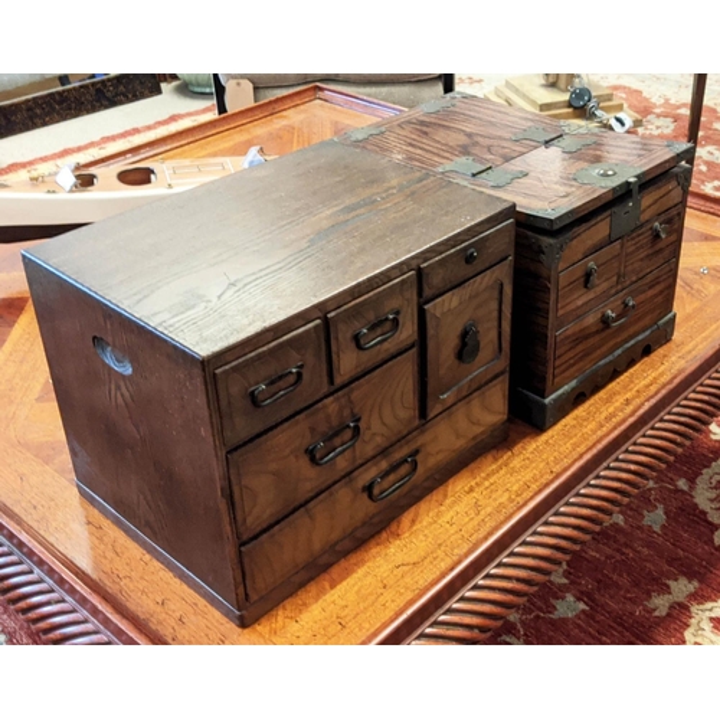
Prompt: Jaw opening for the metal lock plate near (627,212) in feet?
Response: 0.1 ft

Prompt: For my lab report, what is the width of the wooden tabletop chest near (278,362) in feet?
Response: 1.4 ft

Prompt: Give the 3D distance separating the dark metal handle plate near (329,439) and the chest lid near (520,156). [feet]
Response: 1.7 ft

